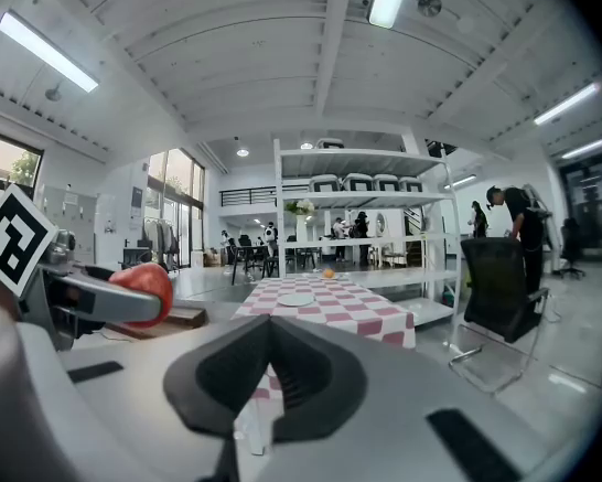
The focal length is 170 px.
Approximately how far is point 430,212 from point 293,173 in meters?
2.006

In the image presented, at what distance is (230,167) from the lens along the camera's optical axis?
257.57 inches

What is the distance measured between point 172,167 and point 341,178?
16.833 feet

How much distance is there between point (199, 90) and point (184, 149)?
4.401 metres

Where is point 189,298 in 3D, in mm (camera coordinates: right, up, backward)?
(-1560, -834, -1979)

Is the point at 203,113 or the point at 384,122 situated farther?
the point at 384,122

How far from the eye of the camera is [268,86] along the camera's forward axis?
1555mm

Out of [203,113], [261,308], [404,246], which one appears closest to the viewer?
[261,308]

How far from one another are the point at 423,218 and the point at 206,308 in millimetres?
3303

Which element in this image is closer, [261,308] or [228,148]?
[261,308]

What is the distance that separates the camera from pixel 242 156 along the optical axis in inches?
237.77

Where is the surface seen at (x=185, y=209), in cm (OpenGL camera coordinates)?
(-393.3, 110.4, -485.2)

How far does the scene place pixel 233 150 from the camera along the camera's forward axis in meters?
5.546

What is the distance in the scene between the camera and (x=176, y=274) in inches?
145.61

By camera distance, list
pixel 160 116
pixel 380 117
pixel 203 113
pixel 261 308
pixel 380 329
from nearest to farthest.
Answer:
pixel 380 329, pixel 261 308, pixel 160 116, pixel 203 113, pixel 380 117

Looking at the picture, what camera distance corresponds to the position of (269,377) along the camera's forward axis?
1.537 feet

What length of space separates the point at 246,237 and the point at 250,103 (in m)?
3.457

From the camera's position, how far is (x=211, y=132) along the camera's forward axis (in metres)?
1.896

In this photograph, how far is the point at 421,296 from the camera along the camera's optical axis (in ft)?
7.288

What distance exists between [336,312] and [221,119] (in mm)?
2690

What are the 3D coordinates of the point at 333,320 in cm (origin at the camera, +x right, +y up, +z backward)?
(10.8, -25.2, -50.7)

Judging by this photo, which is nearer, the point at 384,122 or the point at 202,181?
the point at 384,122

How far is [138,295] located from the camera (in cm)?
10.9
